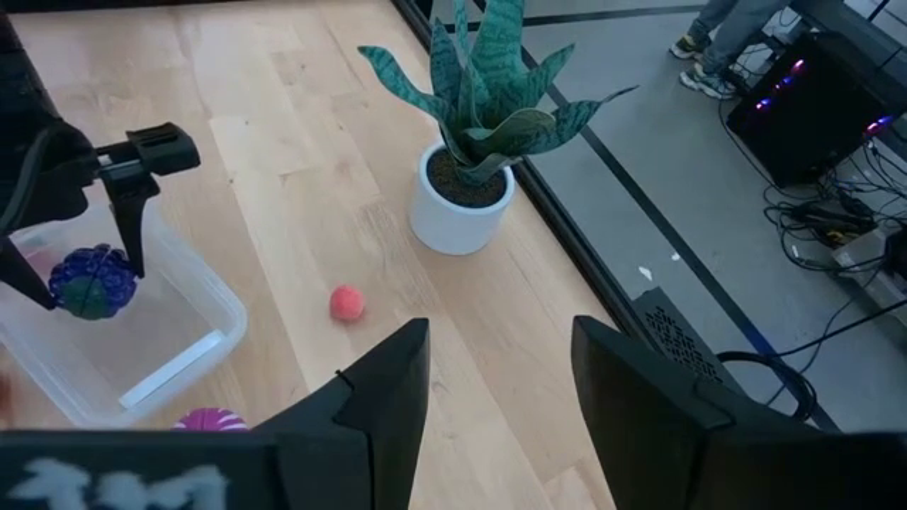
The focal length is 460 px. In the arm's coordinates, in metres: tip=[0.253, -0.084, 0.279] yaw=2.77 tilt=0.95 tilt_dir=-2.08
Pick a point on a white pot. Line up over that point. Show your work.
White pot: at (455, 228)
Going straight down, the gripper lands at: (395, 487)
Offset right in the picture ≈ 0.037 m
Offset up in the picture ≈ 0.218 m
Picture right, in the arm's axes = (cos(yaw), sin(yaw)) = (cos(2.77), sin(2.77)) = (-0.932, 0.363)
Picture up, in the arm's axes = (-sin(yaw), cos(yaw)) = (-0.363, -0.932)
Move = offset right × picture right + offset up × picture up = 0.037 × (-0.932, 0.363) + 0.218 × (-0.363, -0.932) = (-0.114, -0.190) m
Goal = tip + move = (0.253, -0.084) + (-0.114, -0.190) = (0.139, -0.274) m
Length of the move = √((-0.114)² + (-0.190)²) = 0.222 m
Lined up to begin with (within 0.02 m)? 0.222 ≥ 0.02, so no
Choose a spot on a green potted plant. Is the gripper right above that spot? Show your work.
Green potted plant: at (489, 91)
Going straight down, the gripper lands at: (395, 487)
Offset right in the picture ≈ 0.045 m
Offset up in the picture ≈ 0.285 m
Picture right, in the arm's axes = (cos(yaw), sin(yaw)) = (cos(2.77), sin(2.77)) = (-0.932, 0.363)
Picture up, in the arm's axes = (-sin(yaw), cos(yaw)) = (-0.363, -0.932)
Move = offset right × picture right + offset up × picture up = 0.045 × (-0.932, 0.363) + 0.285 × (-0.363, -0.932) = (-0.145, -0.249) m
Goal = tip + move = (0.253, -0.084) + (-0.145, -0.249) = (0.108, -0.333) m
Length of the move = √((-0.145)² + (-0.249)²) = 0.288 m
Lined up (within 0.02 m)? 0.288 ≥ 0.02, so no
